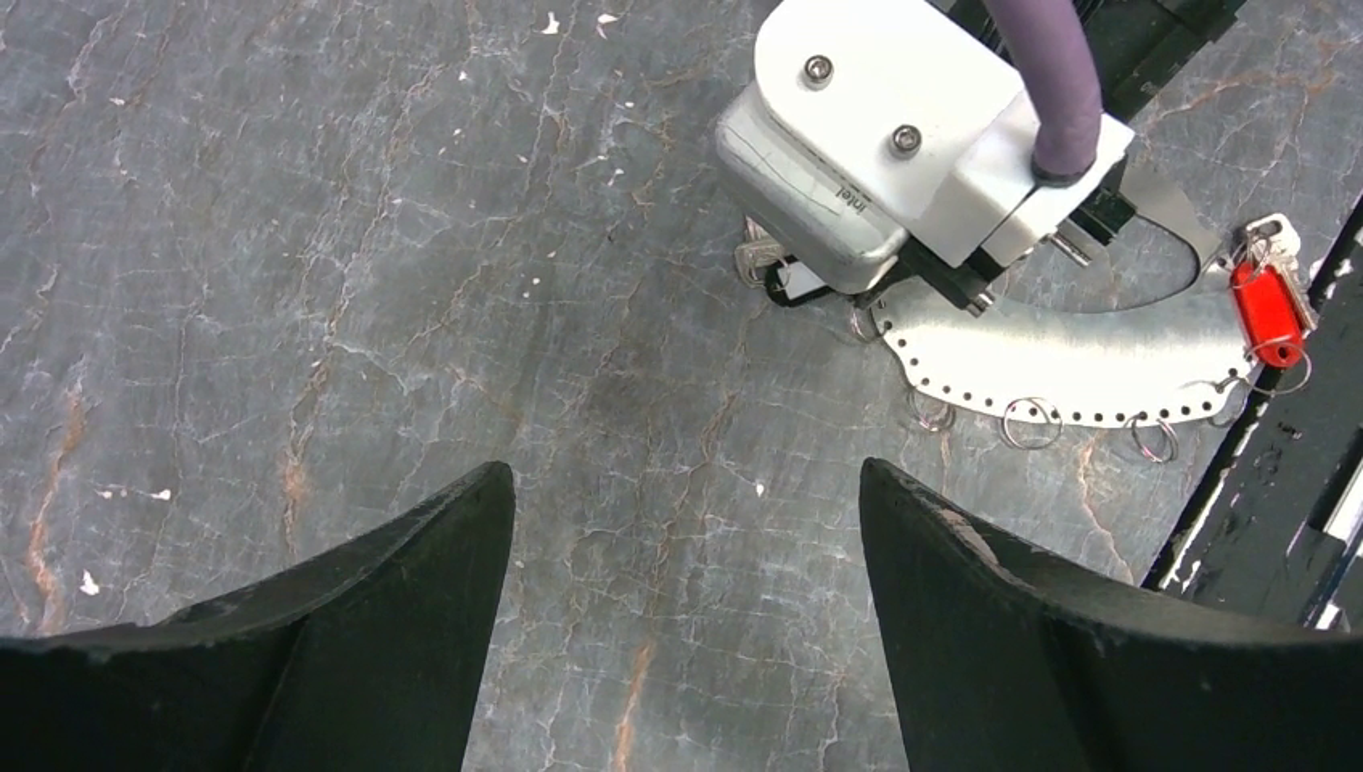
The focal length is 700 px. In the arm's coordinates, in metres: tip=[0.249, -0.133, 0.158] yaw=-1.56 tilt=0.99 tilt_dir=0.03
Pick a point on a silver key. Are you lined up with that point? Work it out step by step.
Silver key: pixel (1270, 234)
Spot straight below the gripper: (700, 468)
Gap right in the image: about 0.253 m
Gap up in the image: about 0.099 m
Image right, in the arm's axes = (cos(yaw), sin(yaw)) = (cos(-1.56), sin(-1.56)) = (0.011, -1.000)
Image up, in the arm's axes = (-sin(yaw), cos(yaw)) = (1.000, 0.011)
Move = gap right * image right + gap up * image up = 0.253 * (0.011, -1.000) + 0.099 * (1.000, 0.011) = (0.102, -0.252) m
Target = tip + move = (0.249, -0.133) + (0.102, -0.252) = (0.351, -0.385) m
Distance to move = sqrt(0.102^2 + (-0.252)^2) = 0.272 m
Lined up (within 0.02 m)? 0.272 >= 0.02, so no
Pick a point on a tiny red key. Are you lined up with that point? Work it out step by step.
Tiny red key: pixel (1260, 290)
Spot straight below the gripper: (700, 468)
Gap right in the image: about 0.245 m
Gap up in the image: about 0.073 m
Image right, in the arm's axes = (cos(yaw), sin(yaw)) = (cos(-1.56), sin(-1.56)) = (0.011, -1.000)
Image up, in the arm's axes = (-sin(yaw), cos(yaw)) = (1.000, 0.011)
Move = gap right * image right + gap up * image up = 0.245 * (0.011, -1.000) + 0.073 * (1.000, 0.011) = (0.076, -0.244) m
Target = tip + move = (0.249, -0.133) + (0.076, -0.244) = (0.325, -0.377) m
Distance to move = sqrt(0.076^2 + (-0.244)^2) = 0.256 m
Lined up (within 0.02 m)? 0.256 >= 0.02, so no
